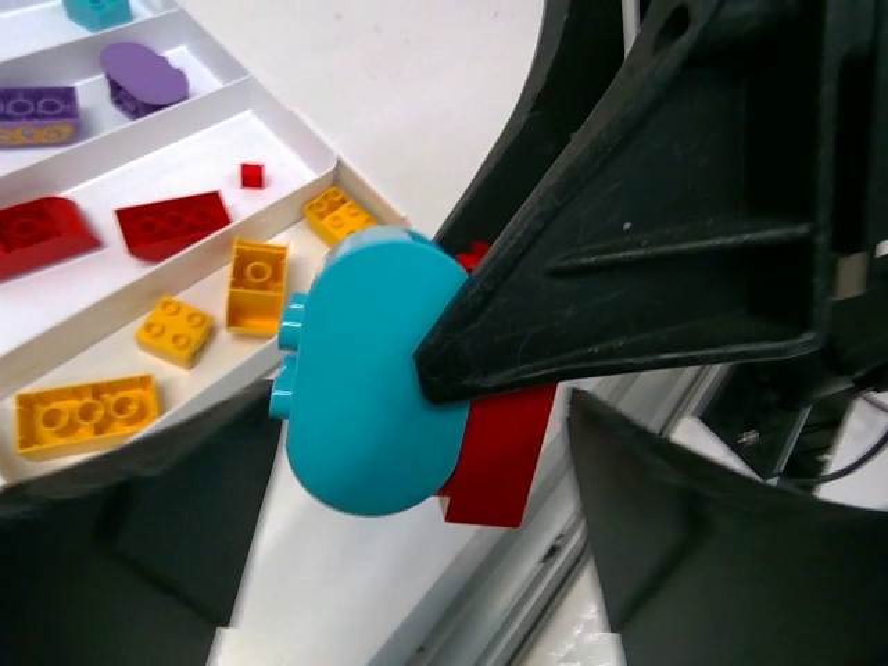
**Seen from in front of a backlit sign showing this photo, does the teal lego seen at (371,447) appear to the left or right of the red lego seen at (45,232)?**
right

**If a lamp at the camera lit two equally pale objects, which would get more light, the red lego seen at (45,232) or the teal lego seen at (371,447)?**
the teal lego

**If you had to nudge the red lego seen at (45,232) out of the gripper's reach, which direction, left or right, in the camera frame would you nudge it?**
left

